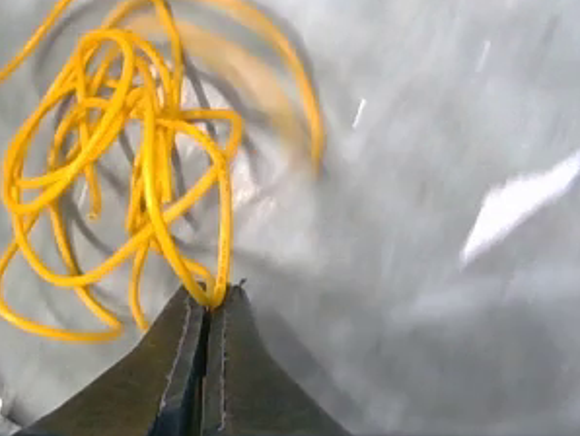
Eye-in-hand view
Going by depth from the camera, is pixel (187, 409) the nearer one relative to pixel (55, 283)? yes
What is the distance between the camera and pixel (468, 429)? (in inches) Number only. 6.2
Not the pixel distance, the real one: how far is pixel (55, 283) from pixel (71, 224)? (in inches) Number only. 0.6
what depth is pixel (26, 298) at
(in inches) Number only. 6.9
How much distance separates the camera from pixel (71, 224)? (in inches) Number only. 6.7
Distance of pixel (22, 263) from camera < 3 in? no
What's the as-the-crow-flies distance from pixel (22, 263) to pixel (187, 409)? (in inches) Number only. 4.0
